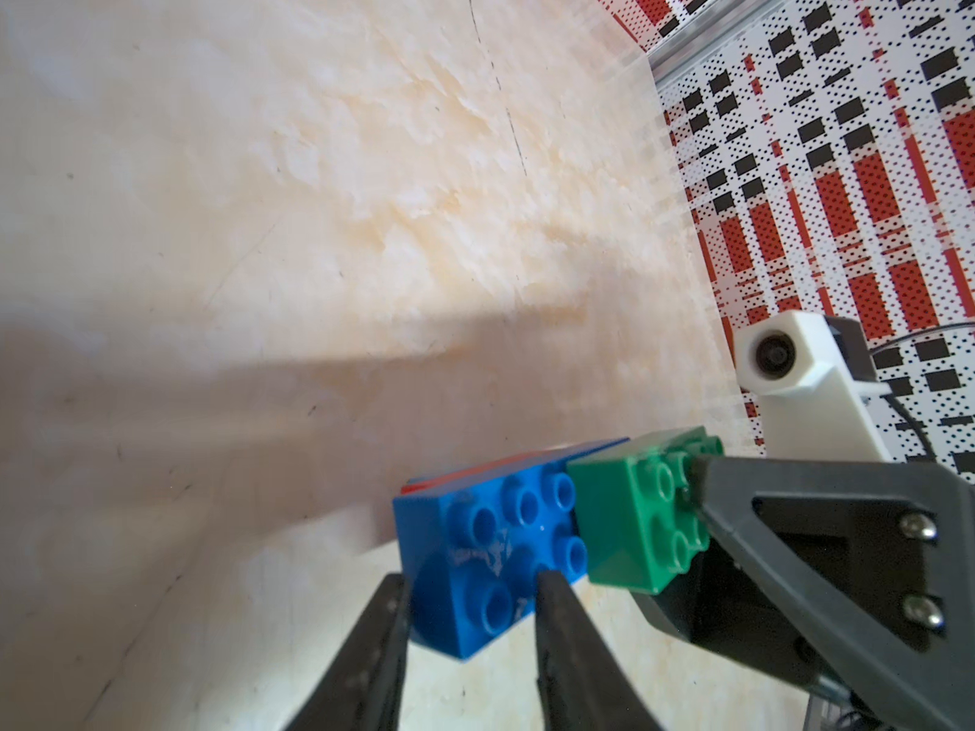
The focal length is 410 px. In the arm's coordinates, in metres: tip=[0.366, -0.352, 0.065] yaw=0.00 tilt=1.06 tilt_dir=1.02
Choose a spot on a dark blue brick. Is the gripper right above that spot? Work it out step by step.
Dark blue brick: at (487, 544)
Spot straight below the gripper: (470, 593)
Gap right in the image: about -0.001 m
Gap up in the image: about 0.010 m
Image right, in the arm's axes = (cos(yaw), sin(yaw)) = (cos(0.00), sin(0.00)) = (1.000, 0.000)
Image up, in the arm's axes = (-sin(yaw), cos(yaw)) = (0.000, 1.000)
Move = gap right * image right + gap up * image up = -0.001 * (1.000, 0.000) + 0.010 * (0.000, 1.000) = (-0.001, 0.010) m
Target = tip + move = (0.366, -0.352) + (-0.001, 0.010) = (0.365, -0.342) m
Length of the move = sqrt((-0.001)^2 + 0.010^2) = 0.010 m
Lined up (within 0.02 m)? 0.010 < 0.02, so yes
